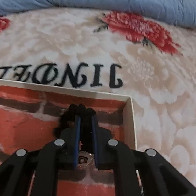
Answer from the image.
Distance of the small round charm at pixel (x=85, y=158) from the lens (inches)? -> Around 4.4 in.
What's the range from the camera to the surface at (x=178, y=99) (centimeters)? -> Somewhere near 20.3 cm.
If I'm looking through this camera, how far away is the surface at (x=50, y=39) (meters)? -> 0.255 m or so.
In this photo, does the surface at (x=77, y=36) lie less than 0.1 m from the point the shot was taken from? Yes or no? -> no
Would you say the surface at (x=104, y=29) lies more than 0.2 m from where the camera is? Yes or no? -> yes
